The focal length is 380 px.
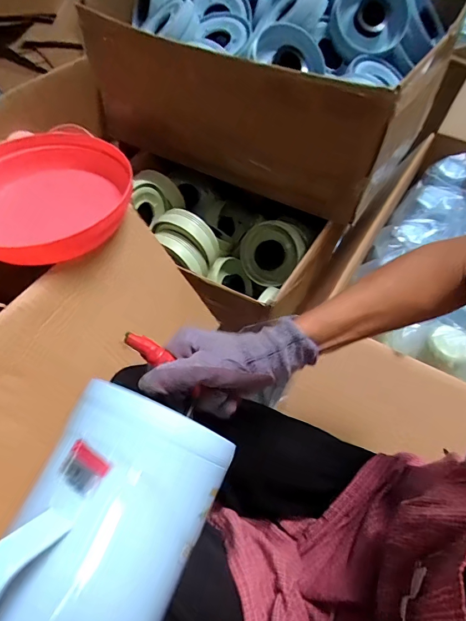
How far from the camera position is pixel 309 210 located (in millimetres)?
773

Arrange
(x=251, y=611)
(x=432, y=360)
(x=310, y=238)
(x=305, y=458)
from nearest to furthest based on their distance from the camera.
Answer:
(x=251, y=611)
(x=305, y=458)
(x=432, y=360)
(x=310, y=238)

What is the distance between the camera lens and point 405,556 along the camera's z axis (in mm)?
286

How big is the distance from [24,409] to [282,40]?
2.264 ft

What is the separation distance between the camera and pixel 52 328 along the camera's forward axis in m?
0.45

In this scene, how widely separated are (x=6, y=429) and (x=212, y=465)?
27.4cm

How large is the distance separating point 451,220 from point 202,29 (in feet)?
2.14

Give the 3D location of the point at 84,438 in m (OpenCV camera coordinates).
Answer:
(-0.101, 0.087, 0.250)

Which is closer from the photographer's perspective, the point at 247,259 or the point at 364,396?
the point at 364,396

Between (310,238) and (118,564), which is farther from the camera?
(310,238)

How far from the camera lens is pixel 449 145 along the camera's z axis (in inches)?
39.14

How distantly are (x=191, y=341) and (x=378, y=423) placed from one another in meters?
0.41

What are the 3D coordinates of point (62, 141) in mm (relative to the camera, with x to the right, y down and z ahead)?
(-238, -235, 533)

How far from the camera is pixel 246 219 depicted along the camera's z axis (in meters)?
1.00

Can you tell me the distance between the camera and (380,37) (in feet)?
2.32

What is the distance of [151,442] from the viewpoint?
0.812 ft

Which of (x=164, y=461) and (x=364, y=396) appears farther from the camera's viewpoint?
(x=364, y=396)

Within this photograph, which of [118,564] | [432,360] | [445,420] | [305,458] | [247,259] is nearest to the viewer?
[118,564]

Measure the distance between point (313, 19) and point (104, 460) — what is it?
879mm

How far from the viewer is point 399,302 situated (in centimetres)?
35.2

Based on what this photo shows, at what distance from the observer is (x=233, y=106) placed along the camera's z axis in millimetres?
683

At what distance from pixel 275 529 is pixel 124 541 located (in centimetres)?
24.8

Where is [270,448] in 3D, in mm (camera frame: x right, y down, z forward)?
(40, 147, 395)
